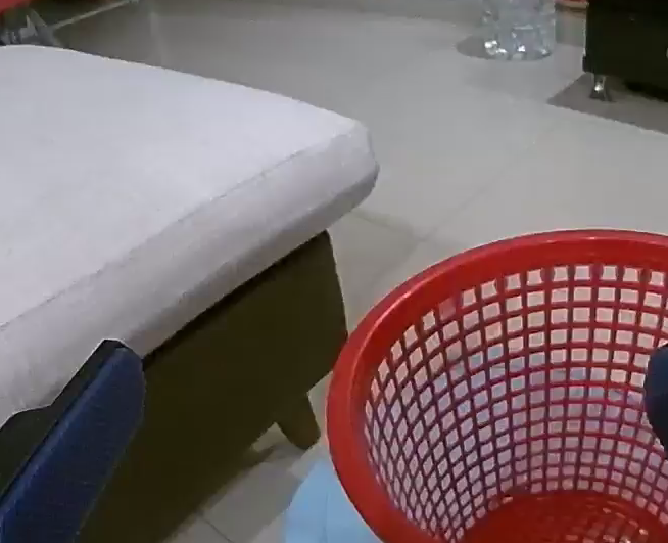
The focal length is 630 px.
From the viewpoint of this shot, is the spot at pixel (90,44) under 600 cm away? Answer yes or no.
Yes.

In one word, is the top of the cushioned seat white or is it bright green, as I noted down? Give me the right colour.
White

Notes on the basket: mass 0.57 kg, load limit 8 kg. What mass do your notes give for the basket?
0.57 kg

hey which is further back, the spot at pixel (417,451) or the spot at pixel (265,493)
The spot at pixel (265,493).

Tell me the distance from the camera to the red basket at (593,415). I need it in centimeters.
33.8 cm.

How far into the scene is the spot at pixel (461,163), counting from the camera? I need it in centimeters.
131.5 cm.

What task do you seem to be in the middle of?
I seem to be reaching toward or over an empty-looking basket, perhaps to put something in it or move it.

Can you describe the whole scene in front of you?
I'm looking down at a room with a pale tiled floor, with a light cushioned seat on a dark base to the left and a red plastic basket with lattice sides at the lower right. Something light blue is on the floor beside the basket, and a clear plastic container and a dark piece of furniture with a metal leg are in the background. My dark blue gripper parts show at the left and right edges.

